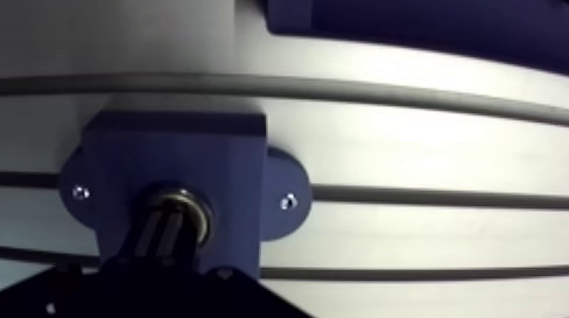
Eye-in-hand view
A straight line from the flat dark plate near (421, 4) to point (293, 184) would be 9.6 cm long.
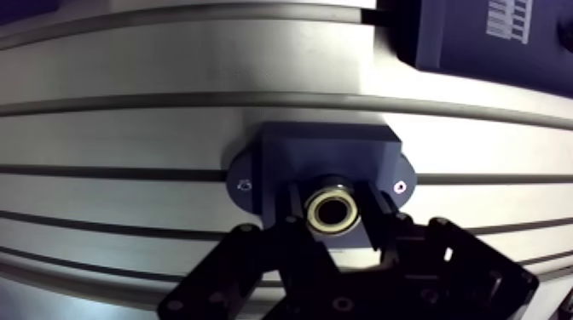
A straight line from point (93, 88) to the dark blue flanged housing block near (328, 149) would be 14.6 cm long.
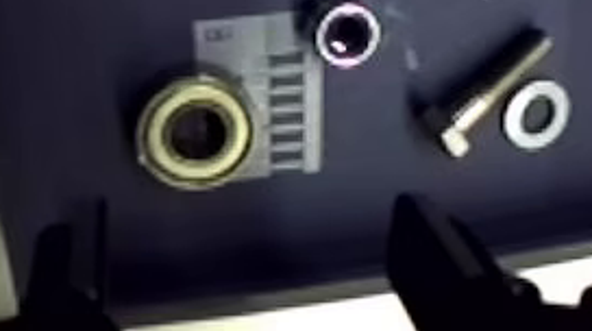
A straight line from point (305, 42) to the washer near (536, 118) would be 8.4 cm long.
